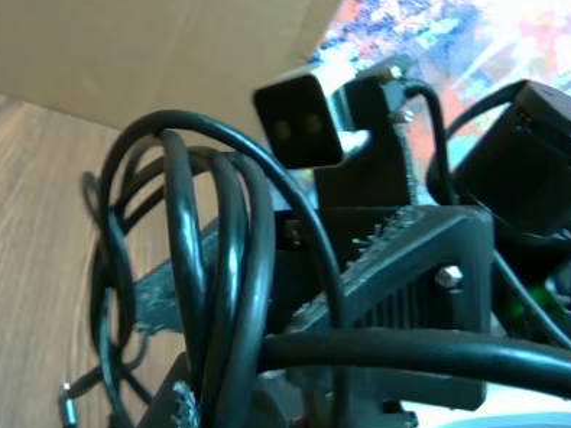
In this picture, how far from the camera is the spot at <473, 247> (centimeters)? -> 16.1 centimeters
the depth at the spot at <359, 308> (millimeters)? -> 140 millimeters
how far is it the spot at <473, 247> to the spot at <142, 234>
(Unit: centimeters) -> 53.6 centimeters
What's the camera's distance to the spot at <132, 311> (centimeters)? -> 18.3 centimeters
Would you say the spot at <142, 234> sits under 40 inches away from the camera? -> yes
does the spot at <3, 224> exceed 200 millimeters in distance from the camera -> yes
